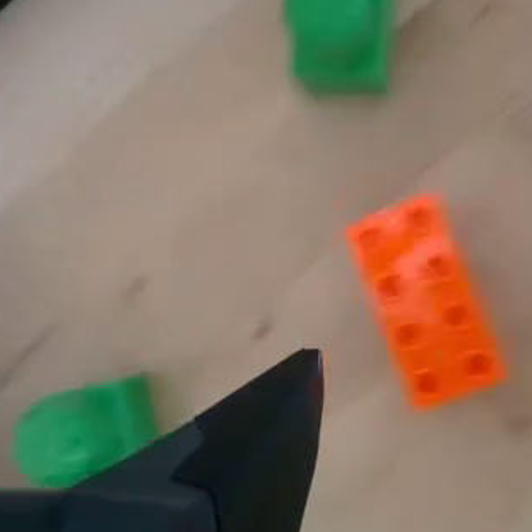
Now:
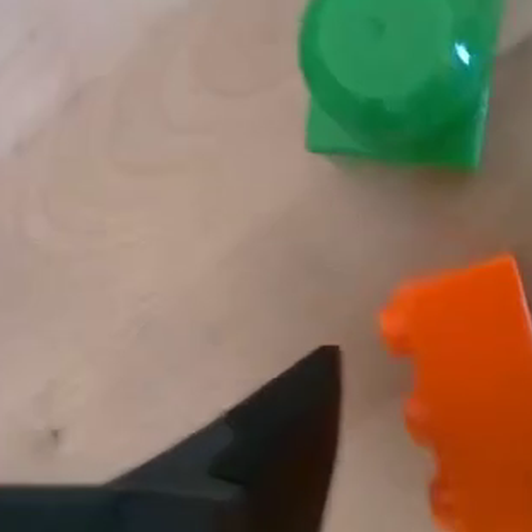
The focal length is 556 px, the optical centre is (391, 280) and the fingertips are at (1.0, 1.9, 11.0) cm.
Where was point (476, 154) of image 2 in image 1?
[382, 74]
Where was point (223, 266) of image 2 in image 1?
[245, 162]
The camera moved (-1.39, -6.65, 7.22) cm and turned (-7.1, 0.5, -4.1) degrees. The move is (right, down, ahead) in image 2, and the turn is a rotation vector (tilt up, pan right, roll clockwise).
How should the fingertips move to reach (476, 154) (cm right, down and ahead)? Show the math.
Same point in image 1: (382, 74)
Lens distortion: small
Corrected for the turn = (382, 74) rotated by (7.1, -0.5, 4.1) degrees = (395, -9)
Parallax in y = -9 - 154 = -163 px
Pixels from centre = -9 - 280 = -289 px
Depth = (focal length × move down - pixels from centre × move ahead) / parallax = (556 × (-6.65) - (-289) × 7.22) / (-163) = (-3697.4 - (-2086.58)) / (-163) = -1610.82 / (-163) = 9.9 cm
Right of the camera = (x - centre x) × depth / focal length = (476 - 391) × 9.9 / 556 = 1.5 cm
Down from the camera = (y - centre y) × depth / focal length = (154 - 280) × 9.9 / 556 = -2.2 cm
Offset = (right, down, depth) - fingertips = (1.5, -2.2, 9.9) - (1.0, 1.9, 11.0) = (0.5, -4.1, -1.1) cm
Between the fingers? no
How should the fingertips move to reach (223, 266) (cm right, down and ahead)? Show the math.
Same point in image 1: (245, 162)
Lens distortion: small
Corrected for the turn = (245, 162) rotated by (7.1, -0.5, 4.1) degrees = (246, 76)
Parallax in y = 76 - 266 = -190 px
Pixels from centre = 76 - 280 = -204 px
Depth = (focal length × move down - pixels from centre × move ahead) / parallax = (556 × (-6.65) - (-204) × 7.22) / (-190) = (-3697.4 - (-1472.88)) / (-190) = -2224.52 / (-190) = 11.7 cm
Right of the camera = (x - centre x) × depth / focal length = (223 - 391) × 11.7 / 556 = -3.5 cm
Down from the camera = (y - centre y) × depth / focal length = (266 - 280) × 11.7 / 556 = -0.3 cm
Offset = (right, down, depth) - fingertips = (-3.5, -0.3, 11.7) - (1.0, 1.9, 11.0) = (-4.5, -2.2, 0.7) cm
Between the fingers? no
